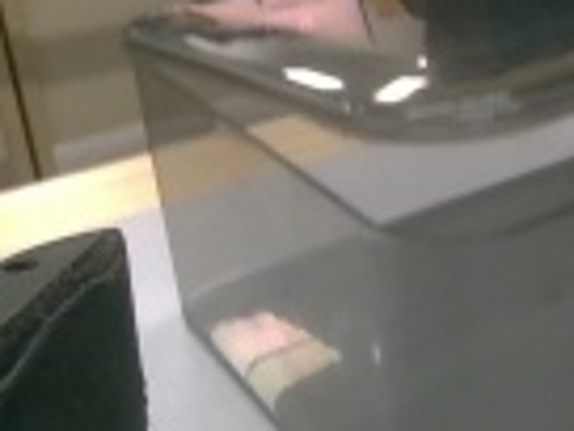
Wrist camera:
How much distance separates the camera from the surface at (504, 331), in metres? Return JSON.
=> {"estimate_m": 0.188}
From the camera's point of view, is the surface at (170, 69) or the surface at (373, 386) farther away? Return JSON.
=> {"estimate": "surface at (170, 69)"}
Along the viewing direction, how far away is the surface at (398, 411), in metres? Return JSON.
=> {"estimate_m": 0.202}
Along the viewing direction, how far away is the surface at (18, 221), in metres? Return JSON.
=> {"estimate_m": 0.448}
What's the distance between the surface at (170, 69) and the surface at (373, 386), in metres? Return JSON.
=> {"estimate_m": 0.107}
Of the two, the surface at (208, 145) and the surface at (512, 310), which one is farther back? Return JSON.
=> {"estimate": "surface at (208, 145)"}
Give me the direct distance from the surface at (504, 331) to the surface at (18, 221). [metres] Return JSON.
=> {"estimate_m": 0.308}
